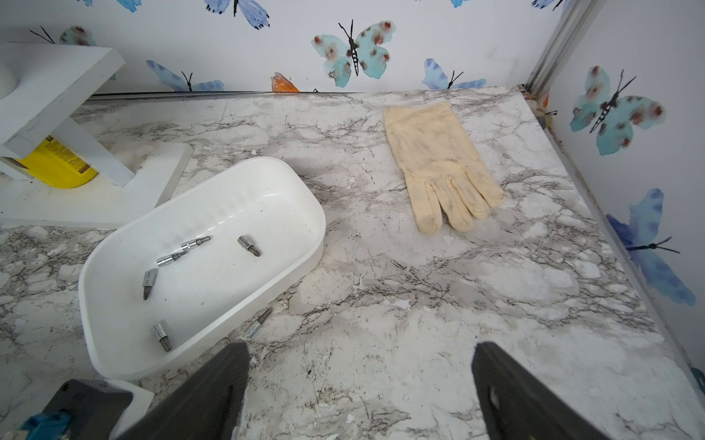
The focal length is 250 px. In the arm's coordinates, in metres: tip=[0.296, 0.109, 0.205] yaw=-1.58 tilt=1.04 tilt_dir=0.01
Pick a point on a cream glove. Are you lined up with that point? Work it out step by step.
Cream glove: pixel (439, 161)
Where the gripper would land, going straight down: (360, 379)
Error right in the picture ≈ 0.125 m
Error up in the picture ≈ 0.274 m
Picture right, in the arm's axes = (cos(yaw), sin(yaw)) = (cos(-1.58), sin(-1.58)) = (-0.009, -1.000)
Picture up, in the arm's axes = (-sin(yaw), cos(yaw)) = (1.000, -0.009)
Move = error right * picture right + error up * picture up = 0.125 * (-0.009, -1.000) + 0.274 * (1.000, -0.009) = (0.273, -0.127) m
Target = tip + move = (0.296, 0.109) + (0.273, -0.127) = (0.569, -0.018) m
Distance to move = sqrt(0.273^2 + (-0.127)^2) = 0.301 m
Lined up (within 0.02 m)? 0.301 >= 0.02, so no
